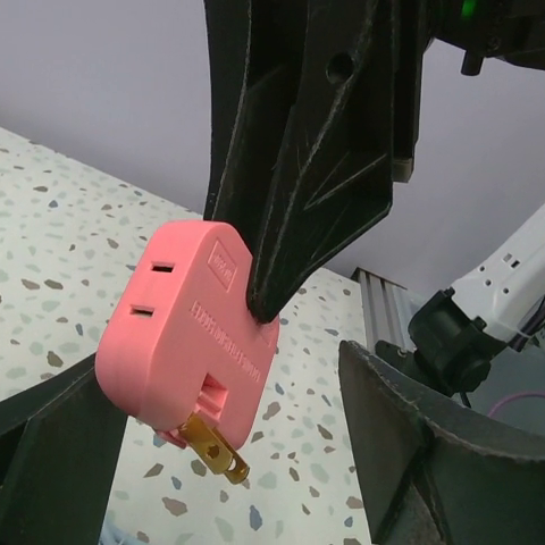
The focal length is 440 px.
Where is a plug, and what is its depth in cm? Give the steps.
Position in the image: (186, 357)
Edge pixels: (166, 440), (215, 222)
Size in the image = sqrt((215 - 166)^2 + (440 - 222)^2) = 223 px
Actual size: about 5.8 cm
Distance = focal length * actual size / size in the image = 440 * 5.8 / 223 = 11.4 cm
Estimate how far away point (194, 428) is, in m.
0.111
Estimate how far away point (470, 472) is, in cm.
5.9
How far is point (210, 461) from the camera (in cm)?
10.9
